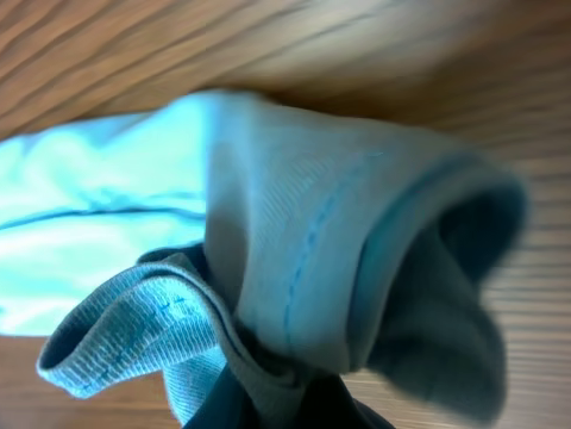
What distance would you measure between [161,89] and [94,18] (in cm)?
3.6

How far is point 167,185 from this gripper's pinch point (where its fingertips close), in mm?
90

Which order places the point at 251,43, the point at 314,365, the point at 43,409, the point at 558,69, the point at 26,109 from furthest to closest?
1. the point at 43,409
2. the point at 26,109
3. the point at 251,43
4. the point at 558,69
5. the point at 314,365

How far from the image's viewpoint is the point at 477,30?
108 millimetres

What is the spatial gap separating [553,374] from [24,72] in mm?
266

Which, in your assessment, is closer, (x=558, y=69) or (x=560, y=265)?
(x=558, y=69)

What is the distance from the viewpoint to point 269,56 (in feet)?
0.431

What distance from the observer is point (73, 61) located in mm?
160

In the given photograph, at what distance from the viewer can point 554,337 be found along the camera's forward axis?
15.1 cm

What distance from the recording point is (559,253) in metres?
0.133

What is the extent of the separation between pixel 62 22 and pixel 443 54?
14.5 centimetres

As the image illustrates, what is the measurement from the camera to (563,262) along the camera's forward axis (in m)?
0.134

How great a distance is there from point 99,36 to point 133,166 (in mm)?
52

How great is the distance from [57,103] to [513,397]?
0.811 feet

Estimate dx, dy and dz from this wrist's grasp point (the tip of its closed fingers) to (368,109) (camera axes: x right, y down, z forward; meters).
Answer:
(0.030, -0.070, 0.035)

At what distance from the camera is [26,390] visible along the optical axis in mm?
406

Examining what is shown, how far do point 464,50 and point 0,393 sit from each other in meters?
0.577

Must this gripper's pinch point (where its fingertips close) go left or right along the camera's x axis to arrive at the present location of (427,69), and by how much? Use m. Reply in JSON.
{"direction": "right", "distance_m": 0.045}

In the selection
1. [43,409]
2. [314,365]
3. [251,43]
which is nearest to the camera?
[314,365]

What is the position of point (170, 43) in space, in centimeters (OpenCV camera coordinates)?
(-4.3, -6.3, 14.1)

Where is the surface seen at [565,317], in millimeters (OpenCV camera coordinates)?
(104, 38, 144)

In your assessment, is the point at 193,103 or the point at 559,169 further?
the point at 193,103

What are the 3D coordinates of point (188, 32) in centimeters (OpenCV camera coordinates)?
(-3.5, -6.5, 13.7)

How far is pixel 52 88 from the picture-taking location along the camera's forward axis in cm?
17.2

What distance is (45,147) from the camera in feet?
0.586

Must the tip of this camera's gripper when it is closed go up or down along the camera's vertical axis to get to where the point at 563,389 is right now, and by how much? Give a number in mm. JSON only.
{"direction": "down", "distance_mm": 38}

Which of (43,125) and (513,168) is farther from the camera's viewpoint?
(43,125)
